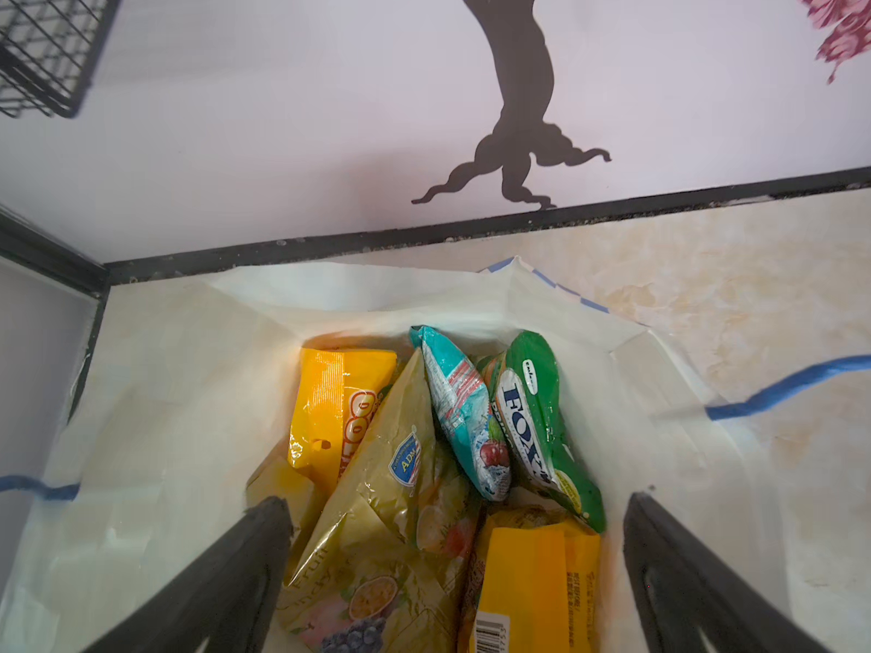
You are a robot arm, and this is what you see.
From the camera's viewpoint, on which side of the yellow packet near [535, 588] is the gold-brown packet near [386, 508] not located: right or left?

right

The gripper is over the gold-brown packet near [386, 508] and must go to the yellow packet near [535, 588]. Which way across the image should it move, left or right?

right

